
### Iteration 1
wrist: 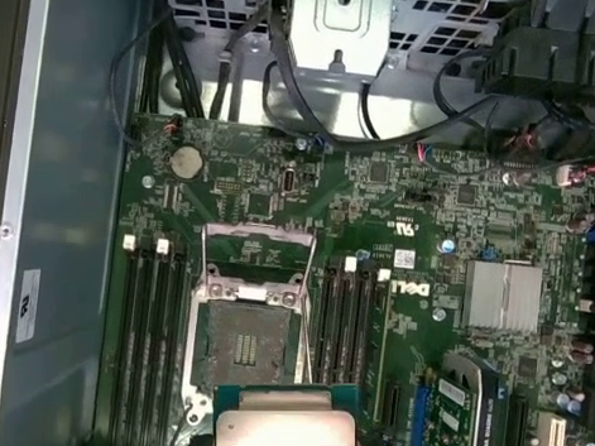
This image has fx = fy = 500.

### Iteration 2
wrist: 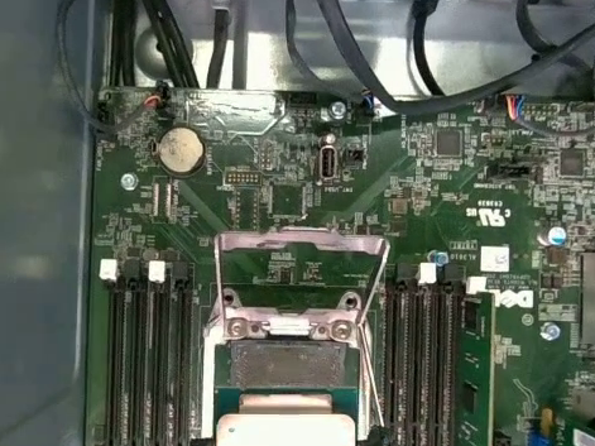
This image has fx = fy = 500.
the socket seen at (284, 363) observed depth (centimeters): 16.7
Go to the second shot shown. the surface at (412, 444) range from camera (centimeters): 22.4

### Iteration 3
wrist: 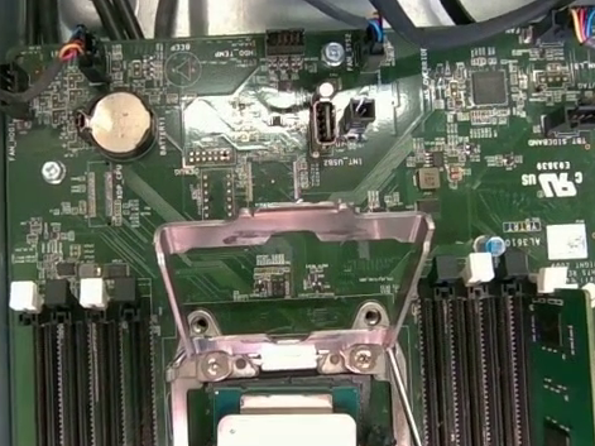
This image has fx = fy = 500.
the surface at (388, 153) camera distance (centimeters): 17.0
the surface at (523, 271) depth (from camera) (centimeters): 15.3
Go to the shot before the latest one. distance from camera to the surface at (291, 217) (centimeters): 22.9
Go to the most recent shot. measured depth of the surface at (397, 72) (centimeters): 17.3
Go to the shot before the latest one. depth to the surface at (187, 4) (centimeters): 25.0
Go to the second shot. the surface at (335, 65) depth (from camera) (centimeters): 25.1
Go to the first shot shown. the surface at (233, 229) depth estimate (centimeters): 26.4
